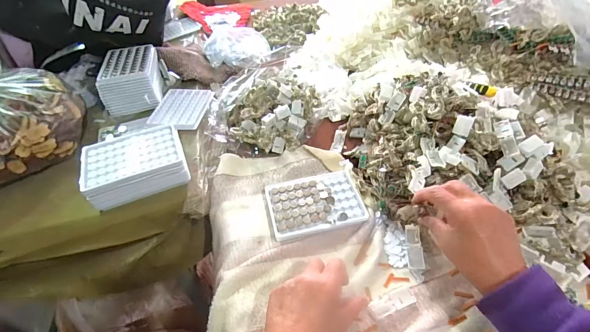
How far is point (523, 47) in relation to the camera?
1.992 ft

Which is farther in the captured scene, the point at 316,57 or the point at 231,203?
the point at 316,57

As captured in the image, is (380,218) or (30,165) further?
(30,165)

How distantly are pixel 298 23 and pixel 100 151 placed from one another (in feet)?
2.208

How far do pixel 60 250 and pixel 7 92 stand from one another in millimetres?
244

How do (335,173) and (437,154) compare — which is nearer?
(437,154)

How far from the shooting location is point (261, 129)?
543mm

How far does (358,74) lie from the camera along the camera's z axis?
0.708 m

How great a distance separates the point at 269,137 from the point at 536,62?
48.9 centimetres

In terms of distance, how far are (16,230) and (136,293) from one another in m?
0.623

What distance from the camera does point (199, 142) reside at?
55.6cm

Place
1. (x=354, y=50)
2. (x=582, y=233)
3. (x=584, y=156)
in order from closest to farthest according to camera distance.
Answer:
(x=582, y=233) → (x=584, y=156) → (x=354, y=50)

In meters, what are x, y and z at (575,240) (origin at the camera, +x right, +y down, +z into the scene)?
(0.339, 0.089, 0.395)

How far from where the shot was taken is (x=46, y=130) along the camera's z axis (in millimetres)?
485

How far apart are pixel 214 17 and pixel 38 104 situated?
65.1cm

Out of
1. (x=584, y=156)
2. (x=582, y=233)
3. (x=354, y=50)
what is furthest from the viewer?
(x=354, y=50)

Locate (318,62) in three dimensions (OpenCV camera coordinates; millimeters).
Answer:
(55, -243, 767)

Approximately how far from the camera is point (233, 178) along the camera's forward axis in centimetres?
51.9

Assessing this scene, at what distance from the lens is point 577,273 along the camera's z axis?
374 mm

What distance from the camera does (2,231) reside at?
45.6cm

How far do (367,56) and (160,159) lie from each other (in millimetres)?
490

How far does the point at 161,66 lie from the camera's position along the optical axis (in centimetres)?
69.0

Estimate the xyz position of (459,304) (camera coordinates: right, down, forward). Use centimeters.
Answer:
(18.6, 15.6, 36.9)
